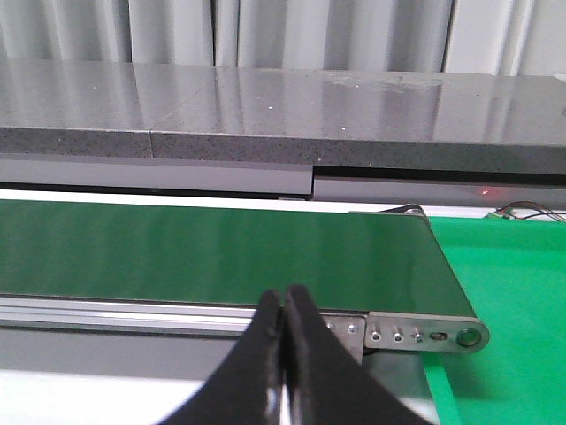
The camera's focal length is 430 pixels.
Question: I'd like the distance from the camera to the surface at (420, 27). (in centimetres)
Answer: 114.4 cm

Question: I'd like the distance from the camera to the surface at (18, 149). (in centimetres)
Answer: 60.8 cm

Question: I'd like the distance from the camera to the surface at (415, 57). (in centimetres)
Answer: 118.0 cm

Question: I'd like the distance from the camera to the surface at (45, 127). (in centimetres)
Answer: 59.1 cm

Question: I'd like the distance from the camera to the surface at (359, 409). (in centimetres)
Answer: 6.3 cm

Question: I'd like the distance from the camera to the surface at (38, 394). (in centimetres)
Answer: 31.8 cm

